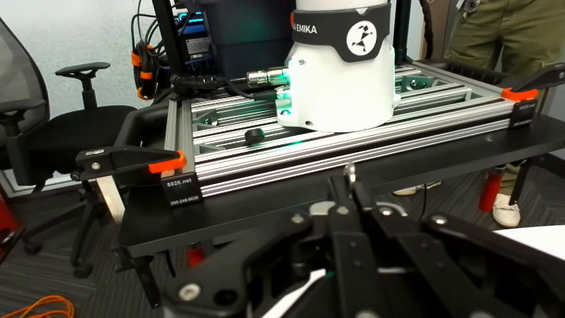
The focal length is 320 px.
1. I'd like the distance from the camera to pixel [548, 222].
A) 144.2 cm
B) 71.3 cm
A) 144.2 cm
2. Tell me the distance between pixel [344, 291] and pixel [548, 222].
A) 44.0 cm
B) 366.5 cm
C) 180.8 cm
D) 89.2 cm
C) 180.8 cm
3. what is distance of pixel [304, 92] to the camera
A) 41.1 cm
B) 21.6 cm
A) 41.1 cm
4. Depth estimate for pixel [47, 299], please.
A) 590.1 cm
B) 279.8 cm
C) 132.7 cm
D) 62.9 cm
C) 132.7 cm
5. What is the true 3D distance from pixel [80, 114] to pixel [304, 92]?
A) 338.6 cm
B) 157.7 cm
B) 157.7 cm
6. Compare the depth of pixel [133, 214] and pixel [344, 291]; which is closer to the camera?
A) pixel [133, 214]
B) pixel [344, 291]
B) pixel [344, 291]
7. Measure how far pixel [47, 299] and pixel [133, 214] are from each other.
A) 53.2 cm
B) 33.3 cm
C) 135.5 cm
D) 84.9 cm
C) 135.5 cm
